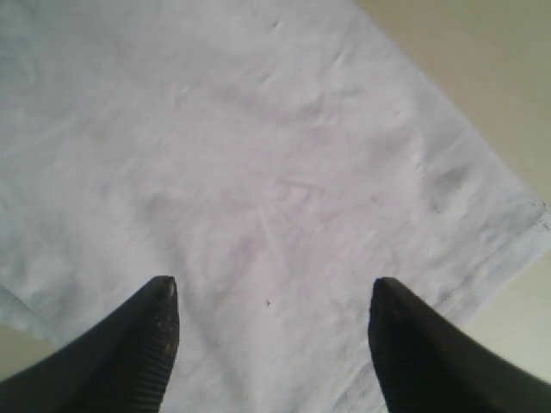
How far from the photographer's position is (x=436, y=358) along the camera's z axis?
7.9 cm

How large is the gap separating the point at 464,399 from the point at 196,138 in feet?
0.563

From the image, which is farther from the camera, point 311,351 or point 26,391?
point 311,351

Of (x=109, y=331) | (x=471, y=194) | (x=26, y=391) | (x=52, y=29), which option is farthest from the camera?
(x=471, y=194)

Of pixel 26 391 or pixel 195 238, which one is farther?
pixel 195 238

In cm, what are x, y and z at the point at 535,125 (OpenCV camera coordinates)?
(15.4, -3.8, 25.3)

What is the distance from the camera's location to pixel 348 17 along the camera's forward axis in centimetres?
21.7

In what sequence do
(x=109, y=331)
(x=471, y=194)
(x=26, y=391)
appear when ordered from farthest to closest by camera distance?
(x=471, y=194)
(x=109, y=331)
(x=26, y=391)

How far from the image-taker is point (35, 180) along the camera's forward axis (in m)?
0.204

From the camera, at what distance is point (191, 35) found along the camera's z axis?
0.672 feet

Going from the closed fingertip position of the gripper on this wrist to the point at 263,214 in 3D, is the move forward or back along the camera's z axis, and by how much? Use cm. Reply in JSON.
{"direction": "forward", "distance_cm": 10.7}

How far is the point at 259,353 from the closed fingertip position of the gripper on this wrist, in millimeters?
130

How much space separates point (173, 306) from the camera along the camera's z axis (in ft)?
0.366

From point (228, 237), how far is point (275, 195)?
0.033m

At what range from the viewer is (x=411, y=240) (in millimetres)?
247

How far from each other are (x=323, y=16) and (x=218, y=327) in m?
0.170

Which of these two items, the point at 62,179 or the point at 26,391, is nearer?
the point at 26,391

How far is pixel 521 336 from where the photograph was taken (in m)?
0.266

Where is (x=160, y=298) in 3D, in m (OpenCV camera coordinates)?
(-0.027, 0.026, 0.101)

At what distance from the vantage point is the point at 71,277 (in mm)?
215

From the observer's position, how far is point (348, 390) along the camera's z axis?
0.811 feet

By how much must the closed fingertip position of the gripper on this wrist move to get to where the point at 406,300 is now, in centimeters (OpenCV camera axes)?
(3.2, -0.6, -1.9)

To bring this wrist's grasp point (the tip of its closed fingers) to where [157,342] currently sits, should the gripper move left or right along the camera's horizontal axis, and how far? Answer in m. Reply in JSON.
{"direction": "left", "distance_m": 0.026}

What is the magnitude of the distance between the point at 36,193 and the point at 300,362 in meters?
0.165

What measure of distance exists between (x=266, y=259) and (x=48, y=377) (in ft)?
0.545

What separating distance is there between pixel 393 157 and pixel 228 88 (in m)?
0.098

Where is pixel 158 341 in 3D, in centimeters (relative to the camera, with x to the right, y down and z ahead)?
(-2.7, 3.6, 10.0)
